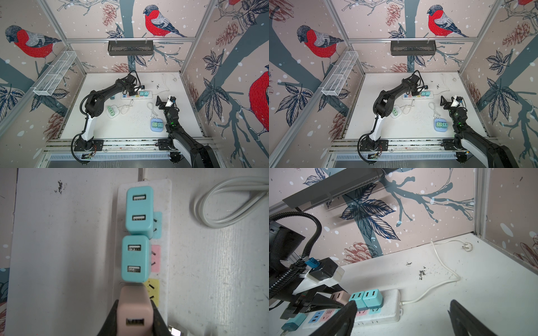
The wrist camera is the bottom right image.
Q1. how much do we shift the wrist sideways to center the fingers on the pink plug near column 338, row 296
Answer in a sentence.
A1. The left-right offset of the pink plug near column 338, row 296 with respect to the end effector is 16.9 cm to the left.

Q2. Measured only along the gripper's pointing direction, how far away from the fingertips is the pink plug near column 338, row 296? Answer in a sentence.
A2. The axial distance from the jaws to the pink plug near column 338, row 296 is 11.3 cm.

